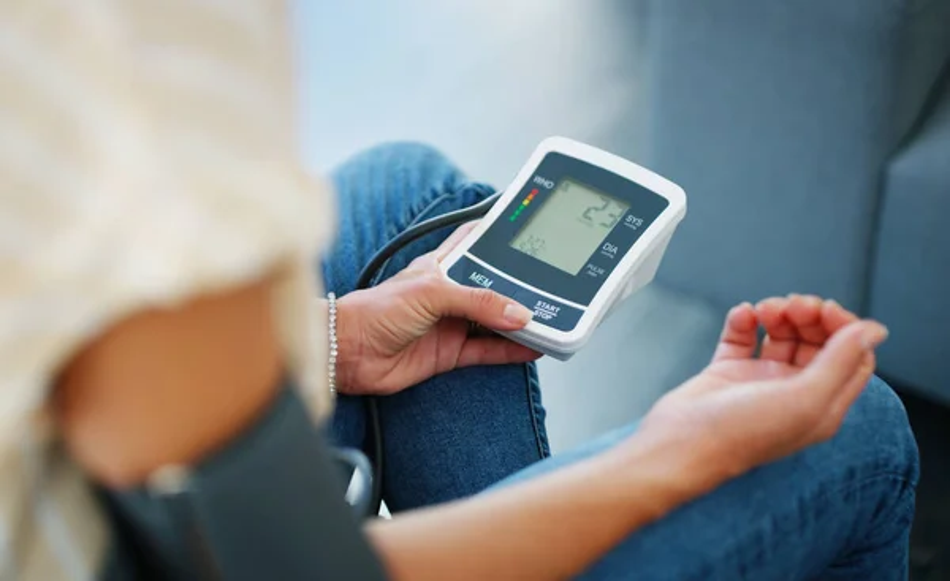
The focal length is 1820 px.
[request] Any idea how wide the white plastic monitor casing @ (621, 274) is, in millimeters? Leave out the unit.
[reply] 101
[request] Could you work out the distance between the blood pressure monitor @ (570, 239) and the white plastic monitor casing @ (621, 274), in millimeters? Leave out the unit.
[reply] 46
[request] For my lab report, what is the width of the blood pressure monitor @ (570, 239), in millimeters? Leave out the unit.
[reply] 100
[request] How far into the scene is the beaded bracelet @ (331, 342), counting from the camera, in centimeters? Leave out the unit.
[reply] 105.7
